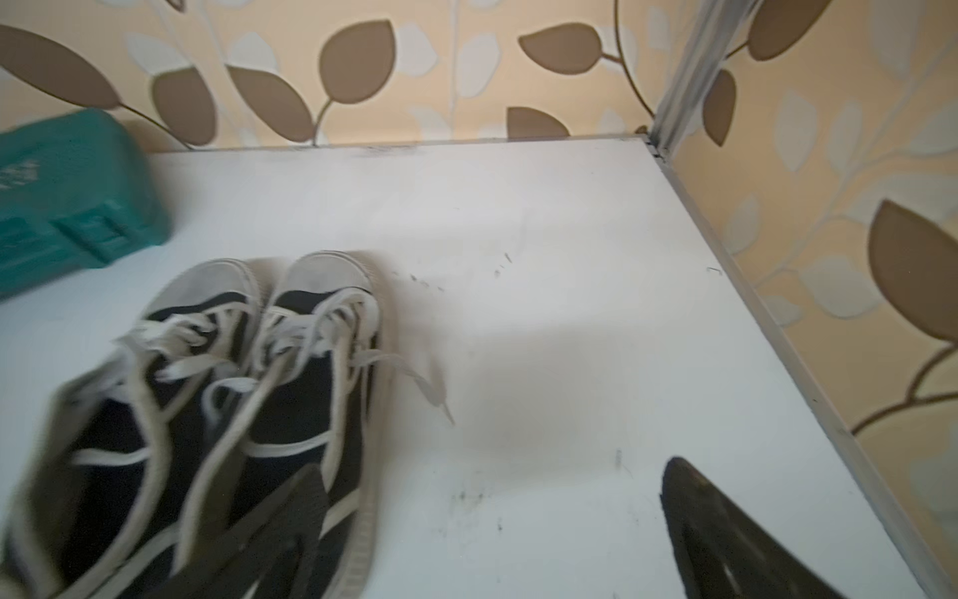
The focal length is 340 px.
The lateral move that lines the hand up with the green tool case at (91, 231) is 36.1 centimeters left.
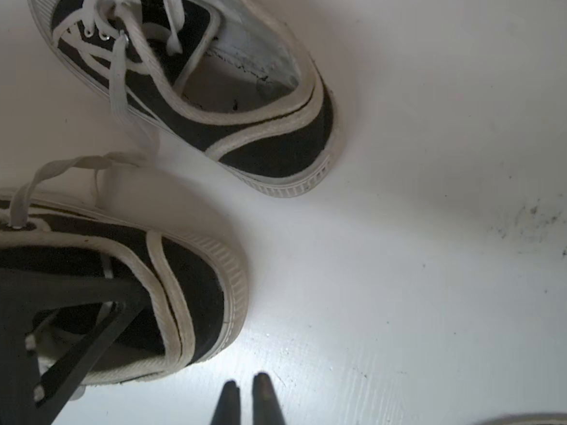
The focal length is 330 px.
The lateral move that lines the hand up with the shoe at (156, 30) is 4.7 centimeters left.
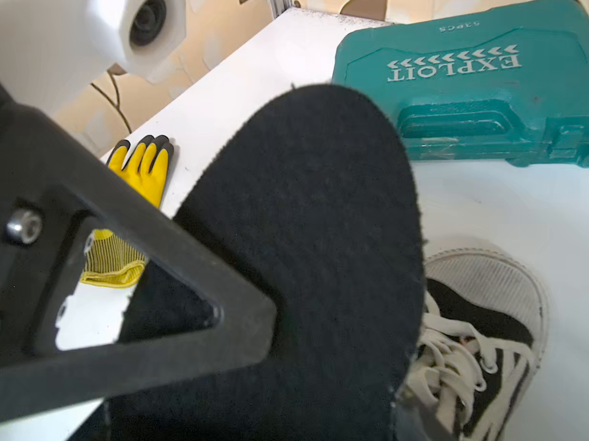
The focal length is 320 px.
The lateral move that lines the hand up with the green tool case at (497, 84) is 23.1 centimeters right.
